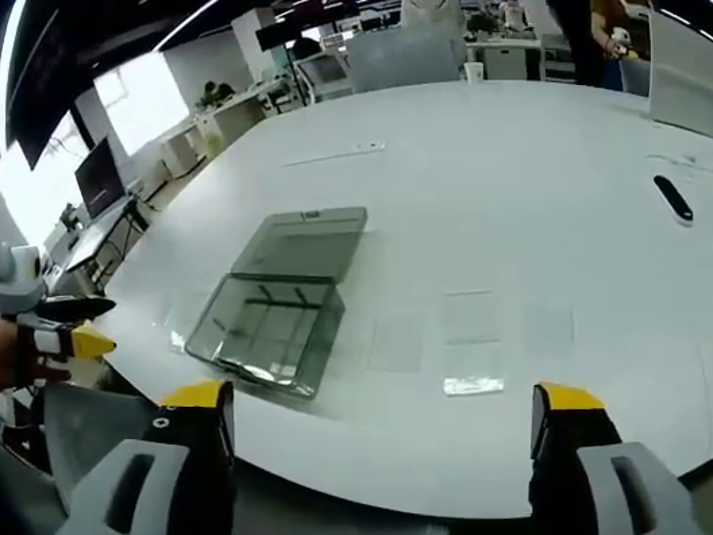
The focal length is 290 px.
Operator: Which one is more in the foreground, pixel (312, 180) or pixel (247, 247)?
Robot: Pixel (247, 247).
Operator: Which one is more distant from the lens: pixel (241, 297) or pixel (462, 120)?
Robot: Pixel (462, 120).
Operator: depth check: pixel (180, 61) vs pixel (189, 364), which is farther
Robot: Pixel (180, 61).
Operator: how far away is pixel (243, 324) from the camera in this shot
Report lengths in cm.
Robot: Roughly 33.7 cm.
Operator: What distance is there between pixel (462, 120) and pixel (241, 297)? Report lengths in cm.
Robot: Roughly 60.1 cm.
